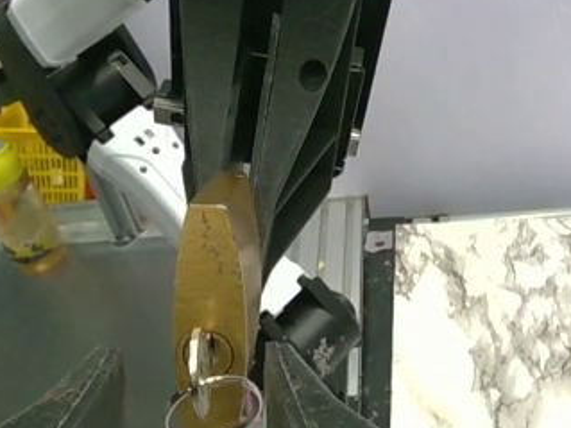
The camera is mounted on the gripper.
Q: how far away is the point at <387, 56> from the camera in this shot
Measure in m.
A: 0.73
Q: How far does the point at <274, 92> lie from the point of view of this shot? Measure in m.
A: 0.21
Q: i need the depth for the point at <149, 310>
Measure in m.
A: 0.78
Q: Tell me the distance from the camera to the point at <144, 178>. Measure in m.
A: 0.53
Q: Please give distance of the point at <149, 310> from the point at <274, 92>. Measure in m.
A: 0.60
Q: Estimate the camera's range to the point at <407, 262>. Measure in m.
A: 0.77
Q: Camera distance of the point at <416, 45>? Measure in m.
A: 0.72
